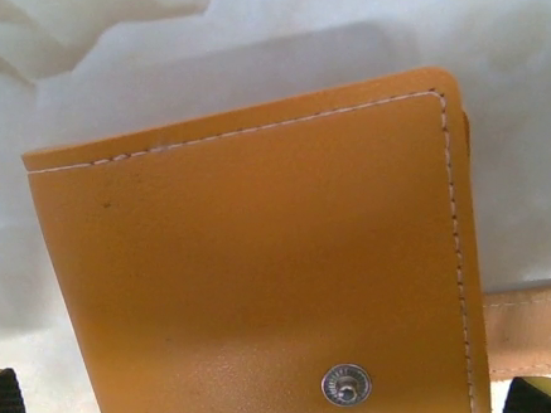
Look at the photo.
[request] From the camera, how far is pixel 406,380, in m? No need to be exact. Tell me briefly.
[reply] From the lens, pixel 406,380 is about 0.09 metres away.
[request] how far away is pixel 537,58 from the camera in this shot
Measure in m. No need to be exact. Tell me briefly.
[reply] Pixel 537,58 appears at a camera distance of 0.09 metres.
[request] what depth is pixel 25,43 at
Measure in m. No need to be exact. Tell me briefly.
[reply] Pixel 25,43 appears at a camera distance of 0.09 metres.
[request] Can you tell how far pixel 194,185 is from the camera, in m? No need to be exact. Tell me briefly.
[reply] Pixel 194,185 is at a depth of 0.08 metres.
